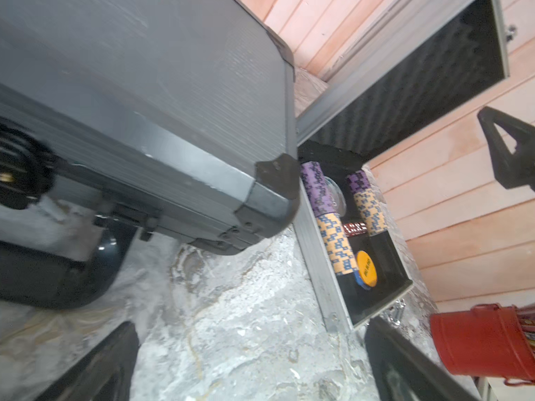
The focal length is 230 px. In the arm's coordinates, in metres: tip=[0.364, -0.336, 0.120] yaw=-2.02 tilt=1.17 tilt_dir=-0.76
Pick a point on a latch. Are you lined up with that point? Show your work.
Latch: pixel (9, 163)
Spot straight below the gripper: (166, 345)
Offset right in the image: about -0.106 m
Offset up in the image: about 0.061 m
Image right, in the arm's axes = (cos(yaw), sin(yaw)) = (cos(-2.02), sin(-2.02)) = (-0.434, -0.901)
Image up, in the arm's axes = (-sin(yaw), cos(yaw)) = (0.901, -0.434)
Move = offset right * image right + offset up * image up = -0.106 * (-0.434, -0.901) + 0.061 * (0.901, -0.434) = (0.101, 0.069) m
New position = tip + move = (0.364, -0.336) + (0.101, 0.069) = (0.465, -0.267) m
Length of the move = sqrt(0.101^2 + 0.069^2) = 0.122 m
Lined up (within 0.02 m)? 0.122 >= 0.02, so no
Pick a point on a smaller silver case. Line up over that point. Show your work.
Smaller silver case: pixel (318, 265)
Spot straight below the gripper: (166, 345)
Offset right in the image: about 0.155 m
Offset up in the image: about 0.078 m
Image right, in the arm's axes = (cos(yaw), sin(yaw)) = (cos(-2.02), sin(-2.02)) = (-0.434, -0.901)
Image up, in the arm's axes = (-sin(yaw), cos(yaw)) = (0.901, -0.434)
Move = offset right * image right + offset up * image up = 0.155 * (-0.434, -0.901) + 0.078 * (0.901, -0.434) = (0.003, -0.174) m
New position = tip + move = (0.364, -0.336) + (0.003, -0.174) = (0.367, -0.510) m
Length of the move = sqrt(0.003^2 + (-0.174)^2) = 0.174 m
Lined up to begin with (within 0.02 m)? 0.174 >= 0.02, so no
